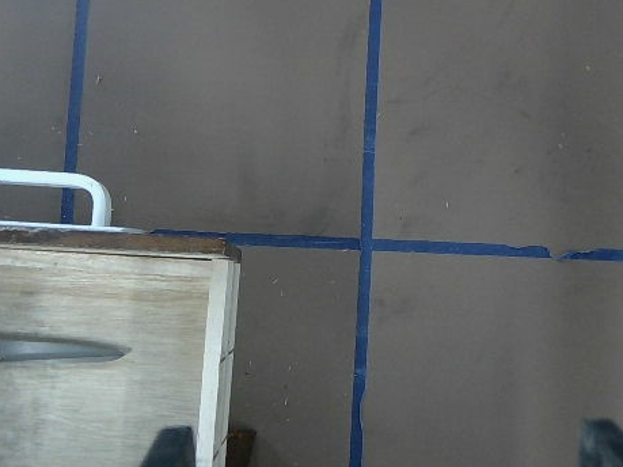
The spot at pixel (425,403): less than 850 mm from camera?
yep
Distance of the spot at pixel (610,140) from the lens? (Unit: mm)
Roughly 518 mm from the viewpoint.
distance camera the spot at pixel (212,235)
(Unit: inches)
Roughly 20.4 in from the viewpoint.
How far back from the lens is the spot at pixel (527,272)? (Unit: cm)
I'd estimate 51.7 cm.
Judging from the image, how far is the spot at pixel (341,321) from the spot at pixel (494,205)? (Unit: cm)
Close to 15.9 cm.
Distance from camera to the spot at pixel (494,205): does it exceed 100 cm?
nope
